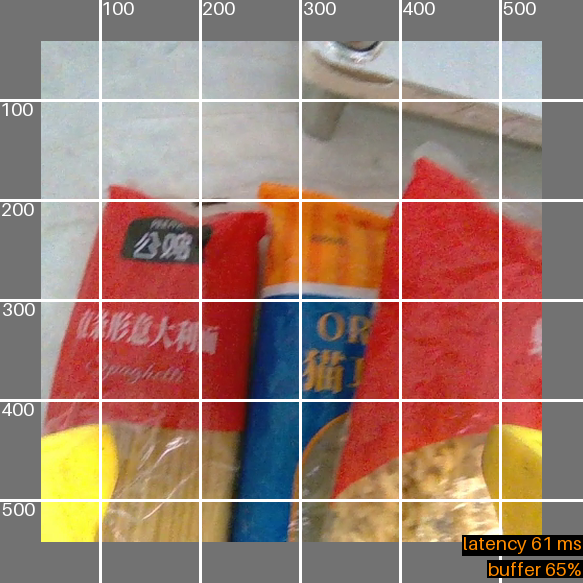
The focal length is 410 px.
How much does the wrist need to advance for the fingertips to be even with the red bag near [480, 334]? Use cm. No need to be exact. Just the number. 5
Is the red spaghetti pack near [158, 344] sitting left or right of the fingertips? left
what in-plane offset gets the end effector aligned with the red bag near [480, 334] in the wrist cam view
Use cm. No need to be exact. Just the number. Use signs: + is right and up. [+6, +0]
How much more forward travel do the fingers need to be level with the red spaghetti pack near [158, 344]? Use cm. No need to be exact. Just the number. 7
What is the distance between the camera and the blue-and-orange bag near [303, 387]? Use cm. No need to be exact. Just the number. 16
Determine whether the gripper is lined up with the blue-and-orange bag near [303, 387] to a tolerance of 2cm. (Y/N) N
